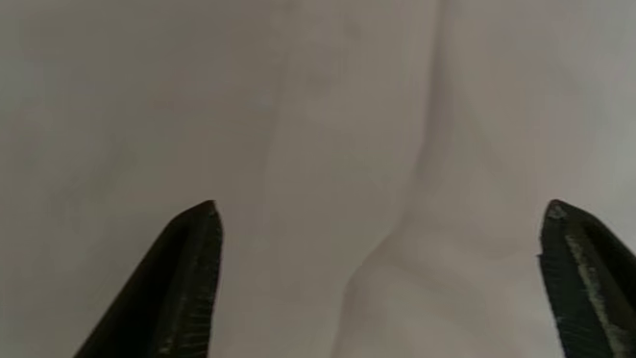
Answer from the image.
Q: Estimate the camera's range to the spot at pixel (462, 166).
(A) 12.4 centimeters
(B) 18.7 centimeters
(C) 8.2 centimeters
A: (B) 18.7 centimeters
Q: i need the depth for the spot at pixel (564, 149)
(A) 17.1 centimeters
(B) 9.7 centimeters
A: (A) 17.1 centimeters
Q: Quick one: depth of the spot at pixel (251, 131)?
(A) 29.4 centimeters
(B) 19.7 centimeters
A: (B) 19.7 centimeters
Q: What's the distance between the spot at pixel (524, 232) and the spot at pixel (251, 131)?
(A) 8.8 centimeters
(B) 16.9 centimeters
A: (A) 8.8 centimeters
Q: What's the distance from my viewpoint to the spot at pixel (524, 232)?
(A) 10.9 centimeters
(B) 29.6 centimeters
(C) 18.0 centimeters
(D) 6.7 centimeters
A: (C) 18.0 centimeters
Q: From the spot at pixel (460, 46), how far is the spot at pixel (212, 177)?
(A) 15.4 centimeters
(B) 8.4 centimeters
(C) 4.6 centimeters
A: (B) 8.4 centimeters
